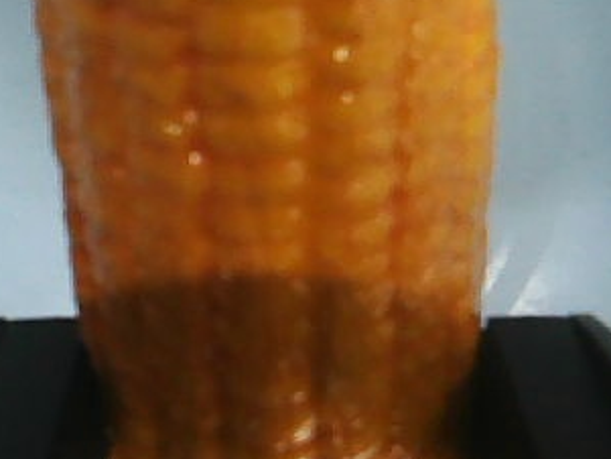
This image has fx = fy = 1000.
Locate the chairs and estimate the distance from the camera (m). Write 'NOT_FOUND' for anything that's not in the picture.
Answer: NOT_FOUND
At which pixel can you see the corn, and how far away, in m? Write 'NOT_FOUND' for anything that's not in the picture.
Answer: (x=248, y=68), 0.083 metres
